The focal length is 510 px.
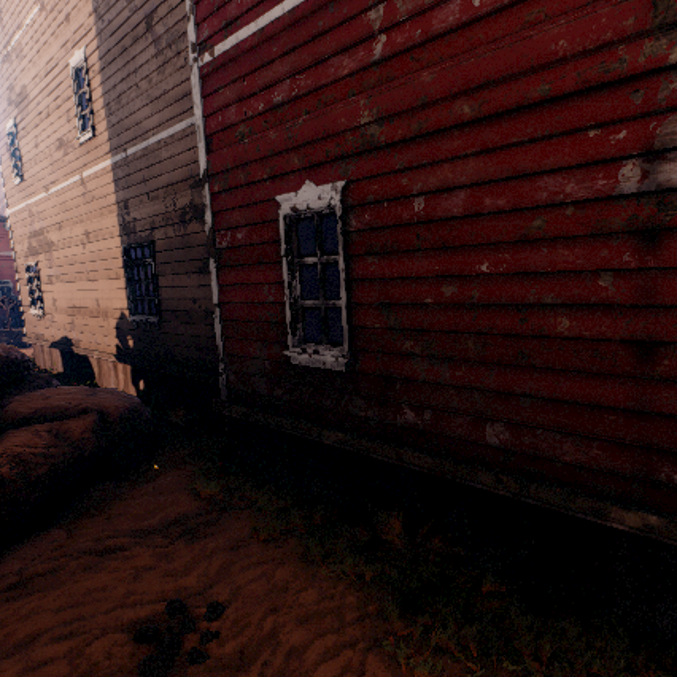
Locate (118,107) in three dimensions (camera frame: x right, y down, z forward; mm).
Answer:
(-4062, -4358, 10401)

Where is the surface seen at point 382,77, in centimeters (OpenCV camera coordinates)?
(38, -210, 415)

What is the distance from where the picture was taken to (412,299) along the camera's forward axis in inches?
163

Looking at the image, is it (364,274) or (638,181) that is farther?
(364,274)

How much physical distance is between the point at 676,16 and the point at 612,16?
350mm

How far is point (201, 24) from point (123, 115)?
4883 mm

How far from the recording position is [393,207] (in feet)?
13.8

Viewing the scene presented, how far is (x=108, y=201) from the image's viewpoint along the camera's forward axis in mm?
11387

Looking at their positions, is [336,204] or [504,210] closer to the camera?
[504,210]

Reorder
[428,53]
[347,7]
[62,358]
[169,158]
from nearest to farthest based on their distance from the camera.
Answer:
[428,53] < [347,7] < [169,158] < [62,358]

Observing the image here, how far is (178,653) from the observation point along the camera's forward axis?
359 cm

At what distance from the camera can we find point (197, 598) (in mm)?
4209

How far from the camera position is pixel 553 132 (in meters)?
3.09

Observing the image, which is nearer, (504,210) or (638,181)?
(638,181)

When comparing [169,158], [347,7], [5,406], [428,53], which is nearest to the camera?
[428,53]

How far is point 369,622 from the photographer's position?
3659 millimetres

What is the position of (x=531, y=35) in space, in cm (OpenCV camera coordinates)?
(123, -191, 314)

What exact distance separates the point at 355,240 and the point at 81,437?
4497 mm

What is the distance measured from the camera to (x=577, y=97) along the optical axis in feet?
9.75

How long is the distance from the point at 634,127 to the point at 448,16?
164 centimetres

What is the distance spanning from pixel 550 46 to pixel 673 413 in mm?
2348

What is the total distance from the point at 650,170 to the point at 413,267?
1.84m

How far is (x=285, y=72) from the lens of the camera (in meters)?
5.05
